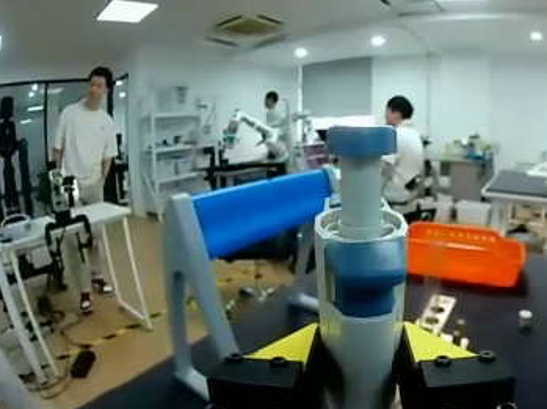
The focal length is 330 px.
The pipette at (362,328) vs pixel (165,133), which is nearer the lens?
pipette at (362,328)

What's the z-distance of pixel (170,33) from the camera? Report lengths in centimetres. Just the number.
419

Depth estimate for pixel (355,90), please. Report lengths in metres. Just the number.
5.89

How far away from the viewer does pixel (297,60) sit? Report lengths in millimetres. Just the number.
6160

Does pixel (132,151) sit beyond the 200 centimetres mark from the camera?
Yes.

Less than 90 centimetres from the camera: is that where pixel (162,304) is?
No.

